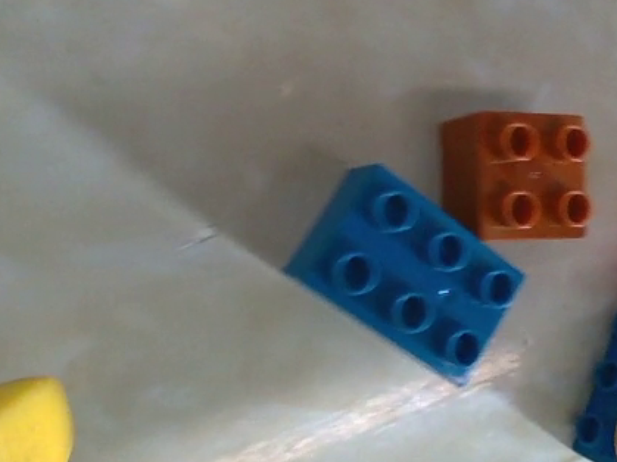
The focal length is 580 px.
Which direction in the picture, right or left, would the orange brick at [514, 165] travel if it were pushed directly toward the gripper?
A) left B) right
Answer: A
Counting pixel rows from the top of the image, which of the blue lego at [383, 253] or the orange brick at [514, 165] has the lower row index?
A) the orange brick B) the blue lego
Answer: A
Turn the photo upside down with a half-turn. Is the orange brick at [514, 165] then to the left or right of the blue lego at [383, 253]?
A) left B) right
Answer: A
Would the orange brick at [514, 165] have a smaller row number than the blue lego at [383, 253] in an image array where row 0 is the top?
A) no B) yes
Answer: B
